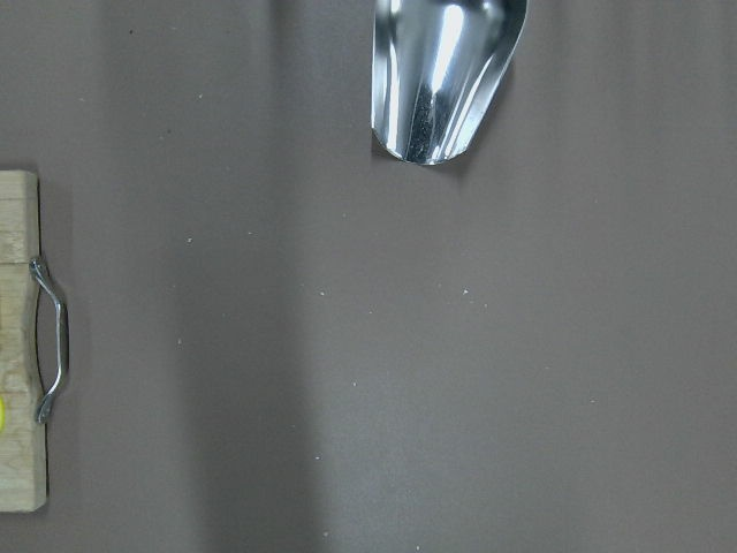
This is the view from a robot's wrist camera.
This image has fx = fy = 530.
How far back from the lens is the surface at x=229, y=502? Give it in centimeters. Tell me briefly.
38.8 cm.

Estimate the true distance between the surface at x=22, y=298 and the steel scoop at x=443, y=75. Give it in centimeters. Tell me briefly.
About 32.7 cm apart.

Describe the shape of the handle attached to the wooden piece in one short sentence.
The handle is a shallow bracket shape that bows outward between its two ends.

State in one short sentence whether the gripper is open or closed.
No gripper fingers are visible, so I can't tell whether it is open or closed.

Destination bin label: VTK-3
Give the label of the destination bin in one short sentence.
The destination bin is labelled VTK-3.

What's the camera depth reading for the steel scoop at x=443, y=75? Give it in centimeters. Tell me briefly.
Estimated at 35.5 cm.

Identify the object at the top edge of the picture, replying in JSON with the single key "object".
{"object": "metal scoop"}

